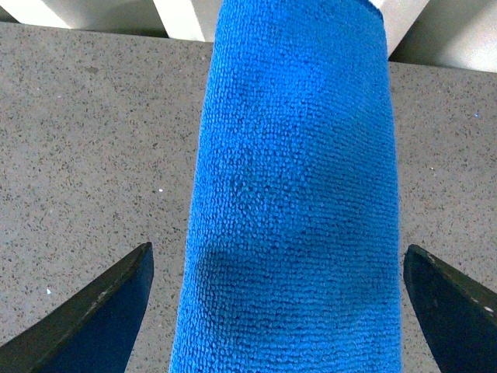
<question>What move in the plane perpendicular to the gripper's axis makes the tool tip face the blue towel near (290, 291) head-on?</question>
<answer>Pointing the fingers straight at the blue towel calls for a shift of 0.5 centimeters right and 0.8 centimeters down.</answer>
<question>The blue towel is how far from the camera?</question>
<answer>From the lens, the blue towel is about 10.0 centimeters away.</answer>
